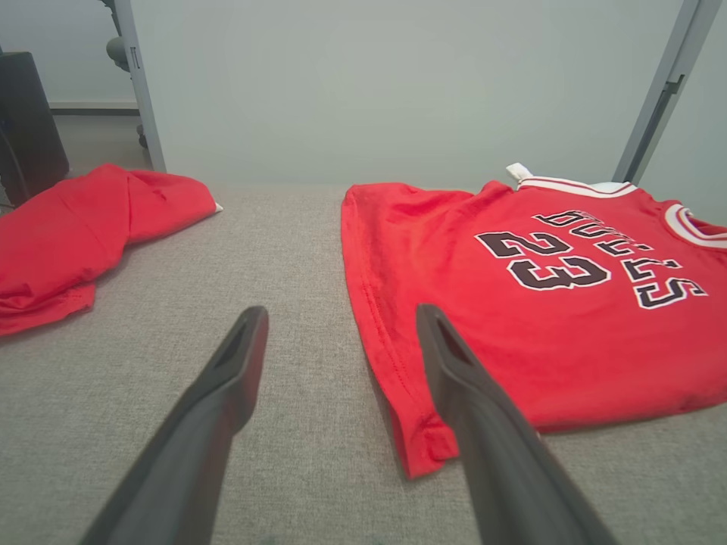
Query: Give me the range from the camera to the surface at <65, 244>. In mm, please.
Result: The depth is 275 mm.
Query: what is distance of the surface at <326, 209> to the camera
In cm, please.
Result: It's roughly 41.0 cm from the lens.
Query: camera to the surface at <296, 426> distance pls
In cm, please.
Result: 19.2 cm.
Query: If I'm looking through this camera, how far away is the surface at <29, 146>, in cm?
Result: Close to 100.3 cm.
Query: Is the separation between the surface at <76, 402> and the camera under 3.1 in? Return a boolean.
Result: false
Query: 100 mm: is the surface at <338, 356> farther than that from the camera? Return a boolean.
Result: true
